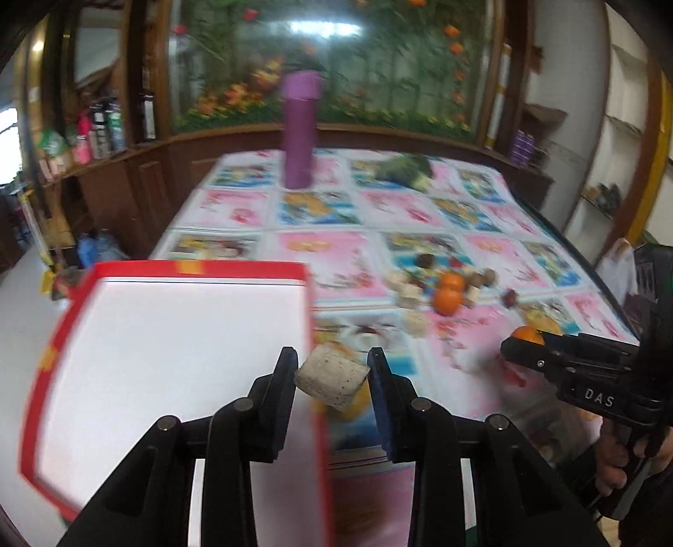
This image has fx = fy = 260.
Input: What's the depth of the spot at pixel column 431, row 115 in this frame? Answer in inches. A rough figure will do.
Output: 50 in or so.
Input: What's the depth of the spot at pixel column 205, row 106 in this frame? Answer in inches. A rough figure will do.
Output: 42 in or so.
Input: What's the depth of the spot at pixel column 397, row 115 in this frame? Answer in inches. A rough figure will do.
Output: 49 in or so.
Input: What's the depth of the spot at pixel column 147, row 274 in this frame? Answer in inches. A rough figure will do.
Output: 9 in or so.
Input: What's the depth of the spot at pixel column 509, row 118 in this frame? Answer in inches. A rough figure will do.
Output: 48 in or so.
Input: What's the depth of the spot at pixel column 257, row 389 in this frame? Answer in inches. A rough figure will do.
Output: 3 in or so.
